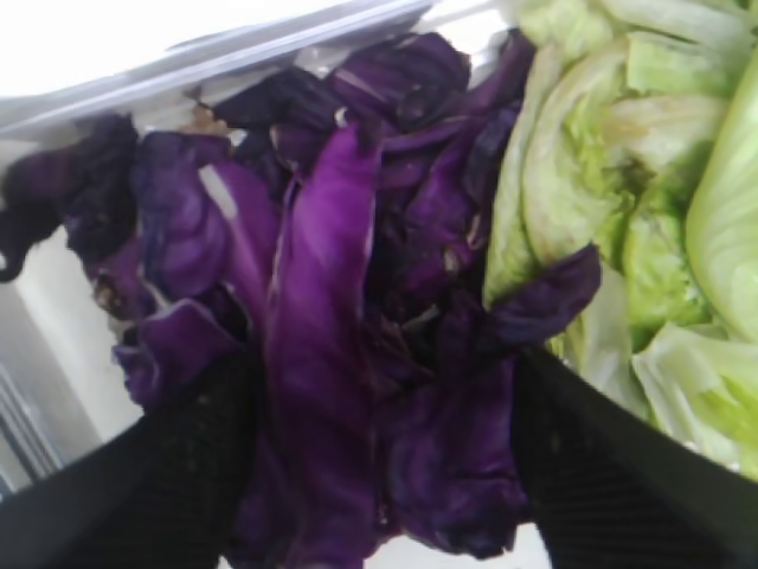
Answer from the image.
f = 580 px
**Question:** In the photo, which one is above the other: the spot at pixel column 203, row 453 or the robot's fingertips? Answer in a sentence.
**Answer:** In the photo, the robot's fingertips are above the spot at pixel column 203, row 453.

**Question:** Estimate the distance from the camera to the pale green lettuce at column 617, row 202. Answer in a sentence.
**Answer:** I'd estimate 137 mm.

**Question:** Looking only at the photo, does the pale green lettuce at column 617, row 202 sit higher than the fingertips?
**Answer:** Yes.

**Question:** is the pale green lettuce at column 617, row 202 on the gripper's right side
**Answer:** yes

